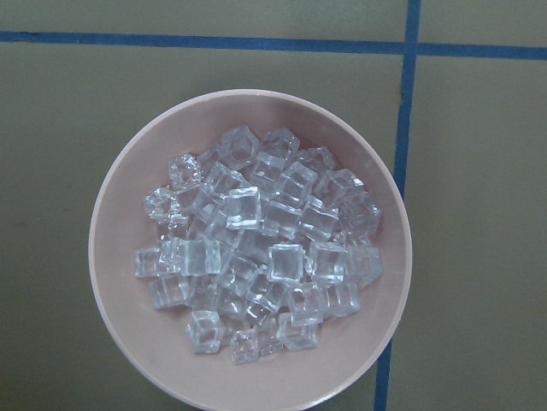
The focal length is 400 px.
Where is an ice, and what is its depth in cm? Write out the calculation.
Pixel: (206, 329)
Endpoints: (205, 311), (205, 353)
Apparent span = 353 - 311 = 42 px
Physical span ≈ 3.0 cm
Distance = focal length · physical span / apparent span = 400 · 3.0 / 42 = 28.6 cm
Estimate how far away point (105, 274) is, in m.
0.263
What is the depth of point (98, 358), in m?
0.360
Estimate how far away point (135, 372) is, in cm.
35.5
